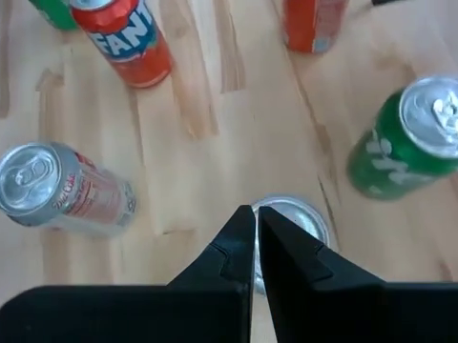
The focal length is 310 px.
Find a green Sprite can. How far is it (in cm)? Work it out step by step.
Position in the image: (426, 138)
Edges: (394, 94), (436, 178)
Size in pixels = sqrt((436 - 394)**2 + (178 - 94)**2) = 94 px
Real size ~ 6.2 cm
Distance = focal length * real size / size in pixels = 310 * 6.2 / 94 = 20.4 cm
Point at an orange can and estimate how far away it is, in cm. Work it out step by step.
Position in the image: (313, 15)
Edges: (284, 26), (340, 26)
Size in pixels = 340 - 284 = 56 px
Real size ~ 5.6 cm
Distance = focal length * real size / size in pixels = 310 * 5.6 / 56 = 31.0 cm
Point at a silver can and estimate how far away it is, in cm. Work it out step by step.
Position in the image: (54, 191)
Edges: (58, 227), (69, 147)
Size in pixels = sqrt((69 - 58)**2 + (227 - 147)**2) = 81 px
Real size ~ 6.1 cm
Distance = focal length * real size / size in pixels = 310 * 6.1 / 81 = 23.3 cm
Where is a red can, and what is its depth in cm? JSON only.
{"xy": [117, 23], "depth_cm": 26.8}
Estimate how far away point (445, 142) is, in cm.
18.4
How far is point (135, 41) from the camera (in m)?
0.291
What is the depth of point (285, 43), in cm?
35.6
